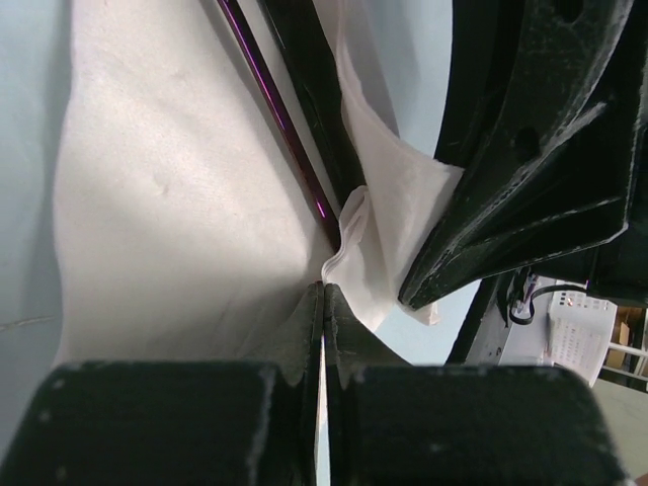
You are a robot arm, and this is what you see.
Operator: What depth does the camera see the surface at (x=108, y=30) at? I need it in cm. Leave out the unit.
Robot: 8.2
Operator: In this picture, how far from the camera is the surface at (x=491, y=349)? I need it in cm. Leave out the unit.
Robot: 41.3
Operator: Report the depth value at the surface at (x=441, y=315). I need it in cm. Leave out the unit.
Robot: 28.6
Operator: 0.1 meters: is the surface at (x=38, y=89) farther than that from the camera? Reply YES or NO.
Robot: NO
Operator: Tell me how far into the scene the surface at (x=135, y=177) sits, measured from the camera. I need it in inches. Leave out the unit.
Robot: 3.6
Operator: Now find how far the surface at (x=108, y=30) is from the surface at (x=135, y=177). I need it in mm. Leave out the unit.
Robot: 31
